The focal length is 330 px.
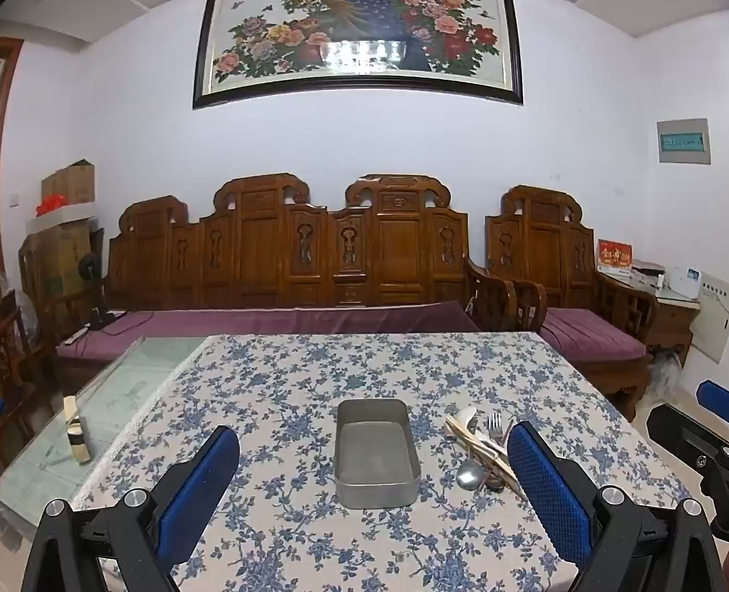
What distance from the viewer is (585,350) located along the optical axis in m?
1.08

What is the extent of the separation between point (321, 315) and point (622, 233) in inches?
73.26

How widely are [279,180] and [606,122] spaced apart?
78.33 inches

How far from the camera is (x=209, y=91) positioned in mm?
1472

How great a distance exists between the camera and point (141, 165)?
157.9 centimetres

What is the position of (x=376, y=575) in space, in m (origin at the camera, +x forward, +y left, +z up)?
(0.290, -0.012, -0.329)

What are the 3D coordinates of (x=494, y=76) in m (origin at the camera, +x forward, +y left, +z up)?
(1.437, -0.693, 1.234)

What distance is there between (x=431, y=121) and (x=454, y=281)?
33.53 inches

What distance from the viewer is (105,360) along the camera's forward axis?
1.07 metres

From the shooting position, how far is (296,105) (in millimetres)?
1524

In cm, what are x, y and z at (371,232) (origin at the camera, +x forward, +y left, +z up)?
(163.0, -3.2, 31.5)

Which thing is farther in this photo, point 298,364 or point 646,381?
point 646,381

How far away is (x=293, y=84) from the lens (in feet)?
4.87

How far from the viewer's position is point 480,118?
1520mm

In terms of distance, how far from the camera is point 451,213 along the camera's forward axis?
63.79 inches

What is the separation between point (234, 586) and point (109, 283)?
80.83 inches

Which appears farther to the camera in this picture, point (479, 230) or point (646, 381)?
point (479, 230)

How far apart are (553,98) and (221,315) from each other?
7.175 ft

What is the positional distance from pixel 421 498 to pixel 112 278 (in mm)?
2106

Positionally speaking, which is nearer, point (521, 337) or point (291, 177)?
point (521, 337)

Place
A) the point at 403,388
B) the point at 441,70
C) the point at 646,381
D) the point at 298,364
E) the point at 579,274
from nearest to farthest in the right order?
the point at 403,388, the point at 298,364, the point at 646,381, the point at 441,70, the point at 579,274

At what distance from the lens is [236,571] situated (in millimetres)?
281

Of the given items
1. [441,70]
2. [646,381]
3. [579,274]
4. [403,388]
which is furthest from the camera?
[579,274]
